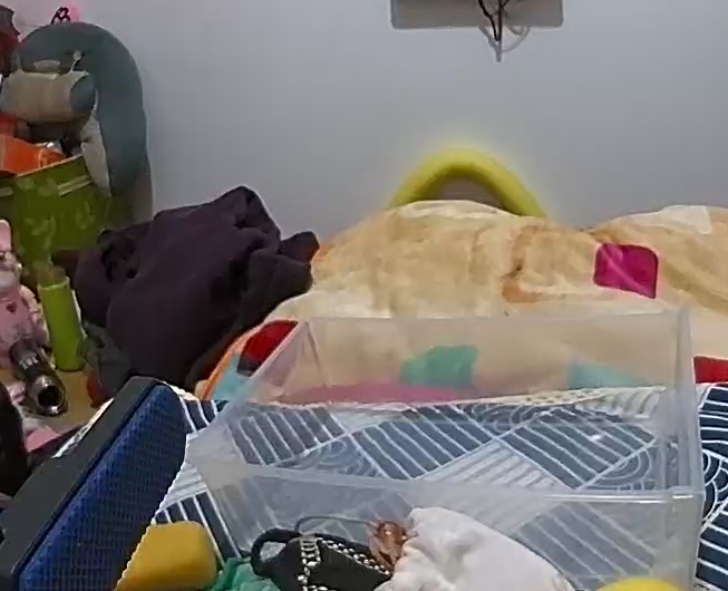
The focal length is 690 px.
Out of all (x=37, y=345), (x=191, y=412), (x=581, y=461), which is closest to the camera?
(x=581, y=461)

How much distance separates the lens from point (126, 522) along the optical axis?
0.102 m

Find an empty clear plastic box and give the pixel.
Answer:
(467, 441)

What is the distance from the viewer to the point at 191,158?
6.242ft

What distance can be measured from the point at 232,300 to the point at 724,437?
67.0 centimetres

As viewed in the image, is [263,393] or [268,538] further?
[263,393]

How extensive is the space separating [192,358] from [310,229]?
1.033m

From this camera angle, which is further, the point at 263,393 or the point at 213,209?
the point at 213,209

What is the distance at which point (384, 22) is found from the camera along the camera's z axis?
5.254 feet

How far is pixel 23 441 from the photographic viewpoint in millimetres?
830

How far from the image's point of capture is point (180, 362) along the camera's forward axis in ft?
2.874

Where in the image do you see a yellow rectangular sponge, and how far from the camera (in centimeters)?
[166,560], 34.4 centimeters

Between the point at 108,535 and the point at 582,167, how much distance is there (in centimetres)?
164.7

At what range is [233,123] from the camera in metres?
1.822

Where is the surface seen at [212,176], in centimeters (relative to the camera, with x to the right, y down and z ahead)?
(-43.3, -32.4, 190.3)

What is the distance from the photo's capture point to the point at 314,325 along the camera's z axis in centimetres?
47.7

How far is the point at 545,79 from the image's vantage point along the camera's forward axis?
5.064ft

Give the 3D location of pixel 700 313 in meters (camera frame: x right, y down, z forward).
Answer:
(0.401, 0.031, 0.762)

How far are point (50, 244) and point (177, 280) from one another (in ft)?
3.087
